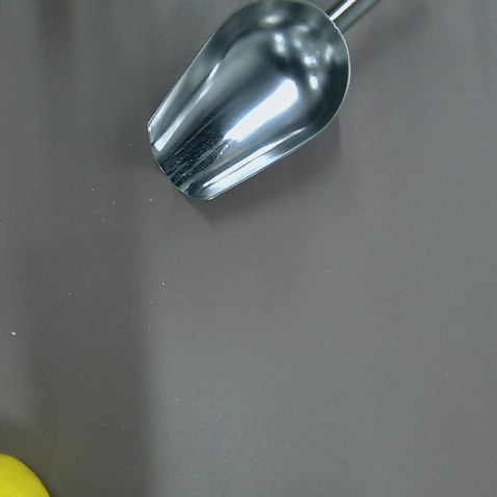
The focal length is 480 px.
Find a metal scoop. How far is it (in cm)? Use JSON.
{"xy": [266, 83], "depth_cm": 32.1}
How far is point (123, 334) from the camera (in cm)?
35.5
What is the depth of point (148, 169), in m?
0.353
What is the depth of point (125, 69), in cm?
35.3
